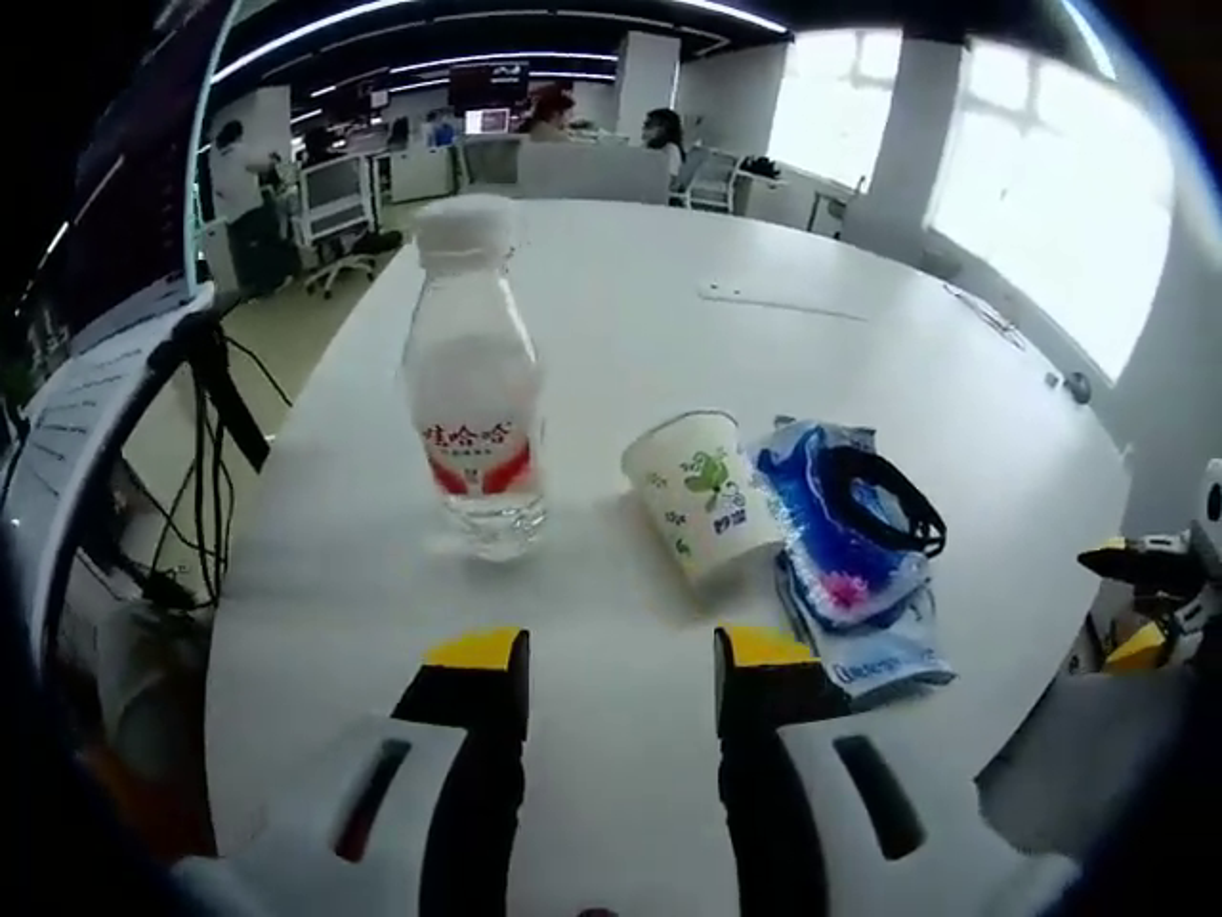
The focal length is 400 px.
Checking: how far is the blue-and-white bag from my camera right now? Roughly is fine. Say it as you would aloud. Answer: eight inches
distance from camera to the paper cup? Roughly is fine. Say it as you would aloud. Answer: eight inches
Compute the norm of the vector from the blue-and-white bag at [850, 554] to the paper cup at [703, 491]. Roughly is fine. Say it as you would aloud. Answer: four inches
